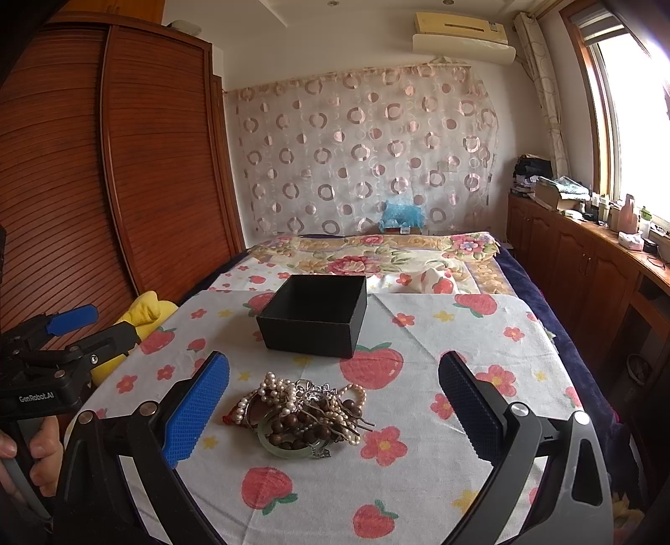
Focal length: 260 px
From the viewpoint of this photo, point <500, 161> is 1.64 metres away.
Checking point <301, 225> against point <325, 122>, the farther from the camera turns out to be point <301, 225>.
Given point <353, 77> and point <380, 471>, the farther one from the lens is point <353, 77>.
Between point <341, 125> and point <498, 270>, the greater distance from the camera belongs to point <341, 125>.
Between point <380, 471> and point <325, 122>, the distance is 2.22 metres.
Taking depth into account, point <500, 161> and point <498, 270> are 1.29 metres apart.
